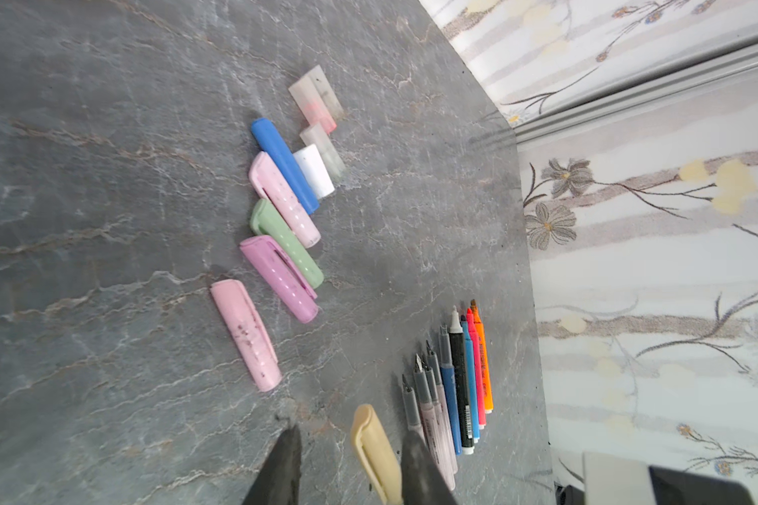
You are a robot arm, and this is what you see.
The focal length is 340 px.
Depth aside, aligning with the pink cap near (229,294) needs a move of 6 cm to the left and 0 cm up.
